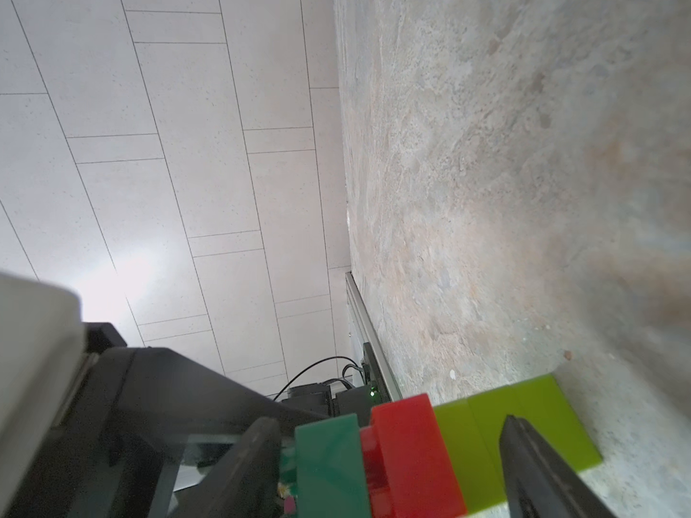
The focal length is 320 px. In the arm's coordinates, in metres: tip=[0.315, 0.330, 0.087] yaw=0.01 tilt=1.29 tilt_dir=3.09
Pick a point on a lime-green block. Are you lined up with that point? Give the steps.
Lime-green block: pixel (548, 411)
Going straight down, the gripper lands at: (591, 378)
Gap right in the picture ≈ -0.005 m
Gap up in the picture ≈ -0.018 m
Picture right, in the arm's axes = (cos(yaw), sin(yaw)) = (cos(0.01), sin(0.01)) = (1.000, 0.010)
Picture up, in the arm's axes = (-sin(yaw), cos(yaw)) = (-0.010, 1.000)
Move = gap right × picture right + gap up × picture up = -0.005 × (1.000, 0.010) + (-0.018) × (-0.010, 1.000) = (-0.005, -0.018) m
Target = tip + move = (0.315, 0.330) + (-0.005, -0.018) = (0.310, 0.312) m
Length of the move = √((-0.005)² + (-0.018)²) = 0.019 m
Lined up (within 0.02 m)? 0.019 < 0.02, so yes
